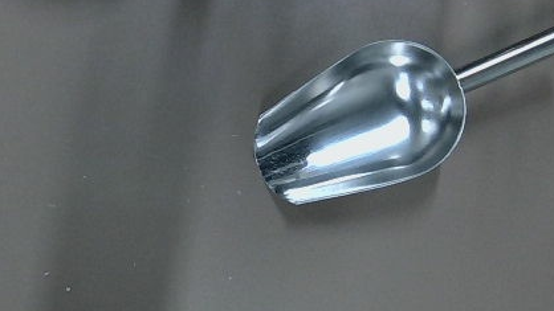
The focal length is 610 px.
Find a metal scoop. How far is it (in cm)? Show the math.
Location: (378, 121)
Edge pixels: (406, 42), (444, 157)
Size in pixels = √((444 − 406)² + (157 − 42)²) = 121 px
Real size ≈ 8.4 cm
Depth = focal length × real size ÷ size in pixels = 610 × 8.4 ÷ 121 = 42.3 cm
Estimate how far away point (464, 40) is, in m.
0.46
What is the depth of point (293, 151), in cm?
44.0
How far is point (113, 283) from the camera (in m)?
0.45
